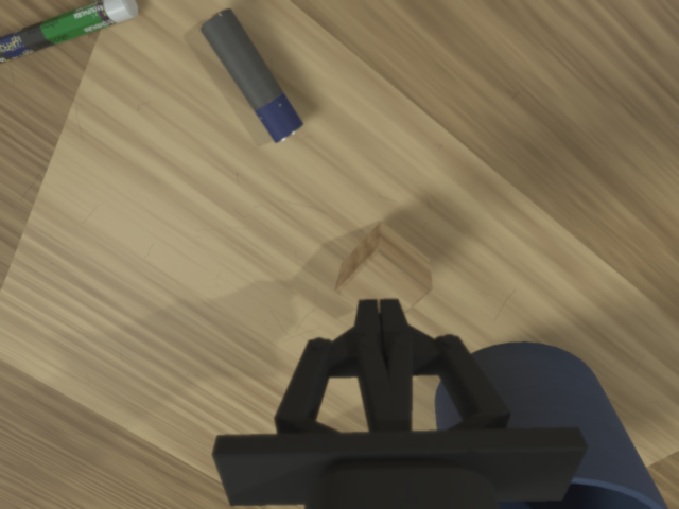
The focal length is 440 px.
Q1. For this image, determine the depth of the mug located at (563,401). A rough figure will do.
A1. 188 mm.

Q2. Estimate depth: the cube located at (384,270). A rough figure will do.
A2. 180 mm.

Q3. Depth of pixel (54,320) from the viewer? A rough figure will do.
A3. 259 mm.

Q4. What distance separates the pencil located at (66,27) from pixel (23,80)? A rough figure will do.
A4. 41 mm.

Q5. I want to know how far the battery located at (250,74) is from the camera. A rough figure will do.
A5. 166 mm.

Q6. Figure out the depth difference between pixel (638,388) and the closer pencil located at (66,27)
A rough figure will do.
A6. 55 mm.

